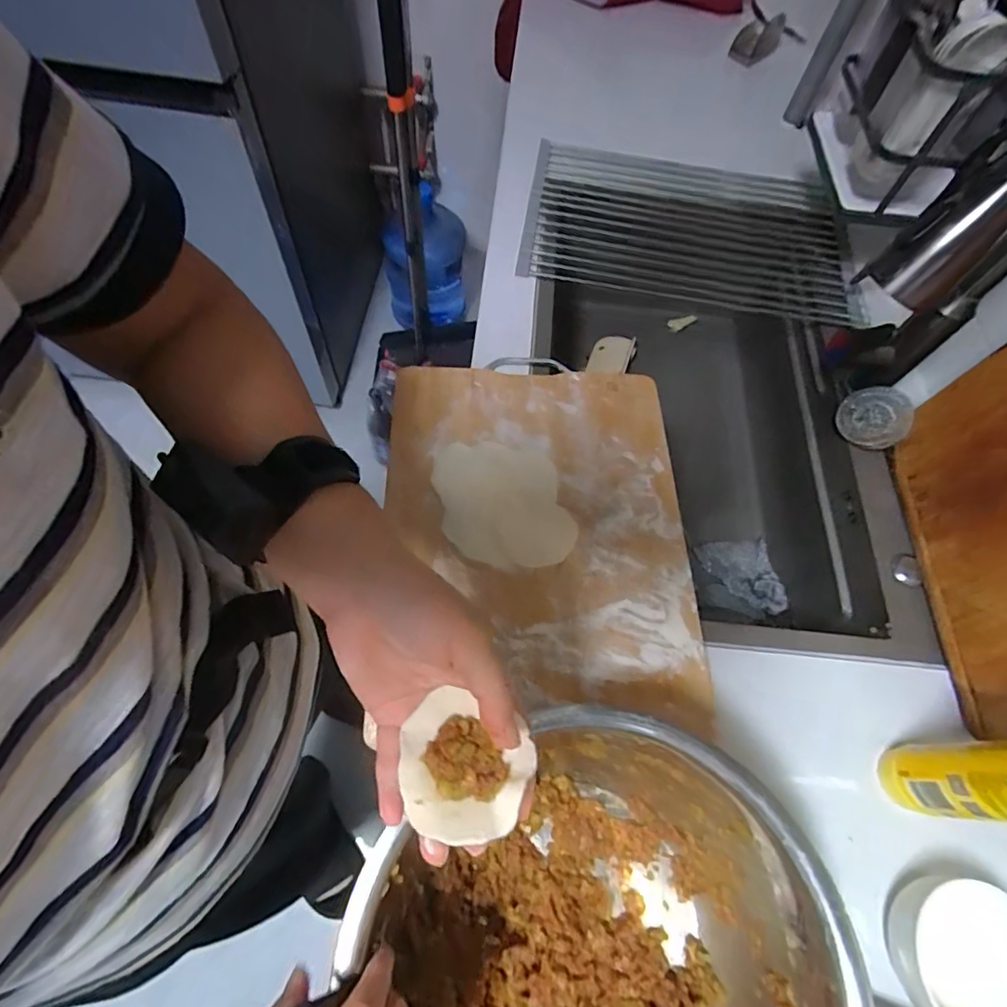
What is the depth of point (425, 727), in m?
0.255
